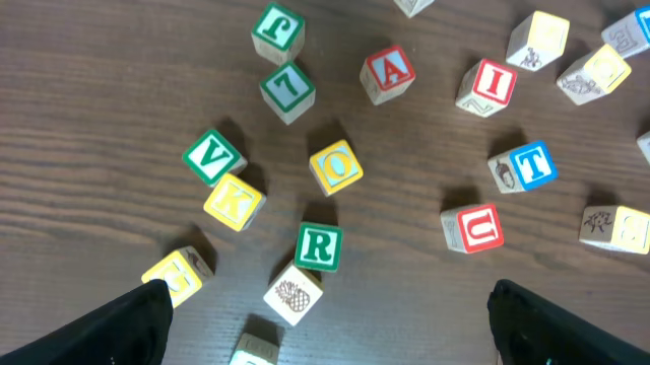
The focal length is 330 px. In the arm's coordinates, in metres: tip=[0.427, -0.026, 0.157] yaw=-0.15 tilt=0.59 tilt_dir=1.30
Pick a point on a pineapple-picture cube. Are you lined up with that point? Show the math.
Pineapple-picture cube: pixel (295, 293)
Going straight down, the gripper lands at: (309, 257)
Error right in the picture ≈ -0.009 m
Error up in the picture ≈ -0.024 m
Picture right, in the arm's axes = (cos(yaw), sin(yaw)) = (cos(-0.15), sin(-0.15)) = (0.989, -0.149)
Picture up, in the arm's axes = (-sin(yaw), cos(yaw)) = (0.149, 0.989)
Move = error right · picture right + error up · picture up = -0.009 · (0.989, -0.149) + (-0.024) · (0.149, 0.989) = (-0.012, -0.022) m
Target = tip + move = (0.427, -0.026) + (-0.012, -0.022) = (0.415, -0.048) m
Distance to move = √((-0.012)² + (-0.022)²) = 0.025 m
Lined up (within 0.02 m)? 0.025 ≥ 0.02, so no
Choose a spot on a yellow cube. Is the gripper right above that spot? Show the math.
Yellow cube: pixel (335, 166)
Going straight down, the gripper lands at: (309, 257)
Error right in the picture ≈ 0.018 m
Error up in the picture ≈ 0.063 m
Picture right, in the arm's axes = (cos(yaw), sin(yaw)) = (cos(-0.15), sin(-0.15)) = (0.989, -0.149)
Picture up, in the arm's axes = (-sin(yaw), cos(yaw)) = (0.149, 0.989)
Move = error right · picture right + error up · picture up = 0.018 · (0.989, -0.149) + 0.063 · (0.149, 0.989) = (0.027, 0.060) m
Target = tip + move = (0.427, -0.026) + (0.027, 0.060) = (0.454, 0.034) m
Distance to move = √(0.027² + 0.060²) = 0.066 m
Lined up (within 0.02 m)? 0.066 ≥ 0.02, so no
